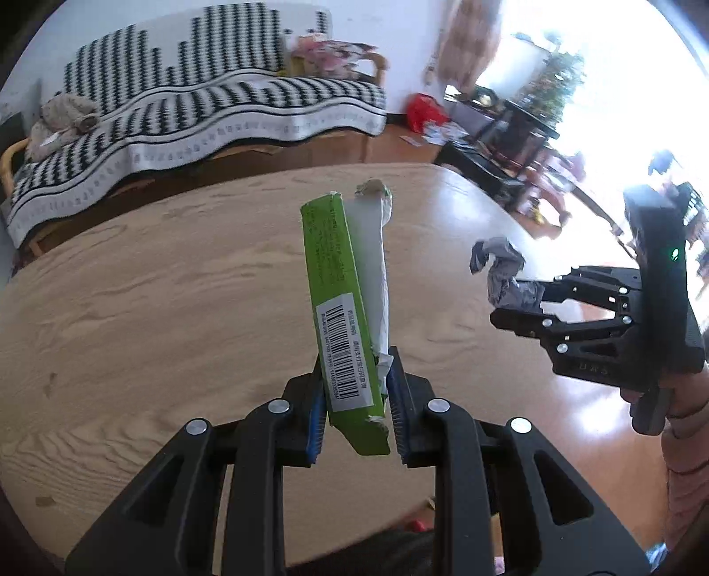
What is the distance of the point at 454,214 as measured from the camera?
487mm

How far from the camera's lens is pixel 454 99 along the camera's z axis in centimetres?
214.1

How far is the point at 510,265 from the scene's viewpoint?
0.172m

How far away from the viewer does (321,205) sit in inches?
4.88

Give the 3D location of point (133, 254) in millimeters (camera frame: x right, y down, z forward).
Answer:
(-328, -51, 303)

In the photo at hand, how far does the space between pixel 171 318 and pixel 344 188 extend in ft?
1.166

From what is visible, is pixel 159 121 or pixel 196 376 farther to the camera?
pixel 159 121

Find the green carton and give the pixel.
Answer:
(341, 310)

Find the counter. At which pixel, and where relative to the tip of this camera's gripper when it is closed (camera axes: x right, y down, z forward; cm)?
(133,310), offset (-27.5, -0.8, 12.5)

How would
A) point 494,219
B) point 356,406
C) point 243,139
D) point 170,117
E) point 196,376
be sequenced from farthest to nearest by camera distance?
point 243,139
point 170,117
point 494,219
point 196,376
point 356,406

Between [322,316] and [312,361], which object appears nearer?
[322,316]

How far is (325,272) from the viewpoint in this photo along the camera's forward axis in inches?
4.43

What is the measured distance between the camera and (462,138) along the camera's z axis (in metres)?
2.165

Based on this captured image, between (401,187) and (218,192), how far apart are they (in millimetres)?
344

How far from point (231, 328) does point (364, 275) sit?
0.727 feet

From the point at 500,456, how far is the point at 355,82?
4.312 ft

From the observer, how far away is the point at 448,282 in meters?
0.373

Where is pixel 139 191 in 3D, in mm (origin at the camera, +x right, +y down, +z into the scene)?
(-1133, -512, 1032)

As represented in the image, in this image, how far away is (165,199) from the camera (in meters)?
0.381
